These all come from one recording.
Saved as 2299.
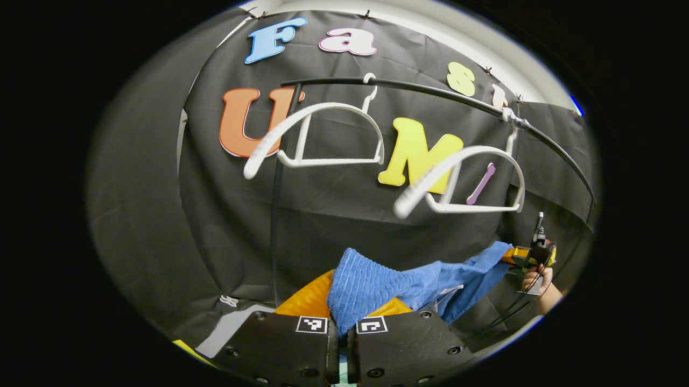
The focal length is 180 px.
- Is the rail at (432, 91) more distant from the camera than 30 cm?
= No.
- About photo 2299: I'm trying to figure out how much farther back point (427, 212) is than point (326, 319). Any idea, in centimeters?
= 59.7
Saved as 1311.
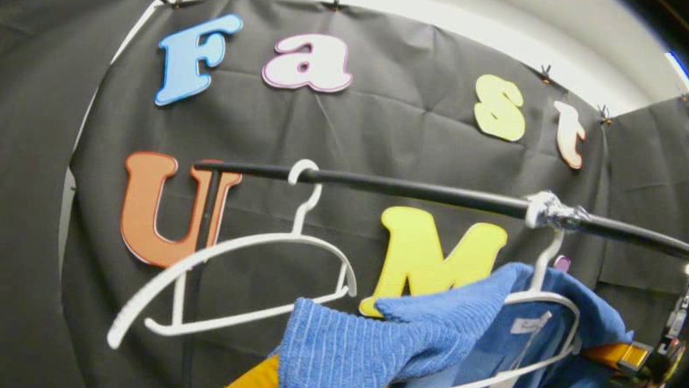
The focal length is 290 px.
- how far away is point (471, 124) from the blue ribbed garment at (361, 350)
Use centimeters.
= 72.3
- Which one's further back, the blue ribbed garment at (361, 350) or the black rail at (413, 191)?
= black rail
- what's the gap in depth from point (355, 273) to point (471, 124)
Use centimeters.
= 11.0
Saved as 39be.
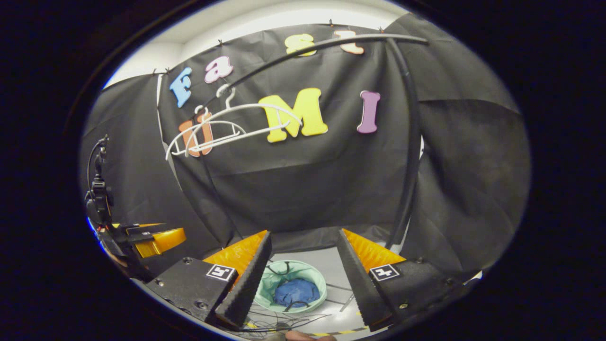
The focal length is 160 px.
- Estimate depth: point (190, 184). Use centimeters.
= 94.3
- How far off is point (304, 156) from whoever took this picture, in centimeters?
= 87.5
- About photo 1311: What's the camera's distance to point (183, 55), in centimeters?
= 57.7
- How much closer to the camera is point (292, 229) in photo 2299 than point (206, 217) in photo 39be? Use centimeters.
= 41.3
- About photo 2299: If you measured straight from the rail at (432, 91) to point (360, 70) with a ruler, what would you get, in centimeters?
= 41.3
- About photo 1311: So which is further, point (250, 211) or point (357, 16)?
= point (357, 16)
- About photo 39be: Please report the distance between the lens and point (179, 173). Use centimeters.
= 90.7
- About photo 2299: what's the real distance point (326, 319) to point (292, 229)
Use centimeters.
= 58.7
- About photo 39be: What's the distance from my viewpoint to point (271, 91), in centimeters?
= 71.4
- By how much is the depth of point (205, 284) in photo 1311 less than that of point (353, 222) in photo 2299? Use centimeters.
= 12.3
